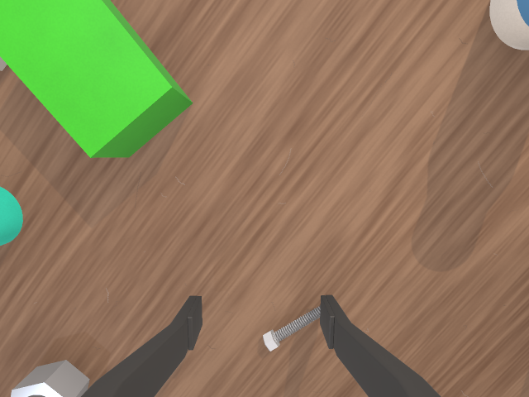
Between the bolt at (290, 328) and the block at (84, 69), the distance is 0.160 m.
Looking at the block at (84, 69) and the bolt at (290, 328), what sits nearer the lens is the block.
The point at (383, 65) lies at a distance from the point at (236, 281) of about 0.142 m.
Along the camera's viewing axis, the point at (383, 65) is 0.142 m out.
The camera's distance to the point at (38, 152) comes out to 0.148 m.
Looking through the camera, the point at (384, 158) is about 0.149 m away.
In this image, the depth of the point at (164, 214) is roughly 0.153 m.
distance from the point at (164, 214) to the point at (38, 152) is roughly 0.073 m
